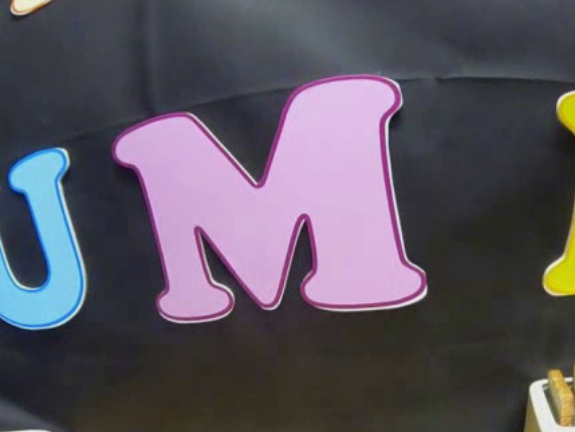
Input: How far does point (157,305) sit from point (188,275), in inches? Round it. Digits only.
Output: 3
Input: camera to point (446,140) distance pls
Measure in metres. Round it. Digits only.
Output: 0.46
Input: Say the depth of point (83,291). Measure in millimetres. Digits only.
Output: 596
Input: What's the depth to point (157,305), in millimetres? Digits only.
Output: 573
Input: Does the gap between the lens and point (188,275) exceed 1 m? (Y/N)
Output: N
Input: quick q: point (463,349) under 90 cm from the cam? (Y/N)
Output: Y
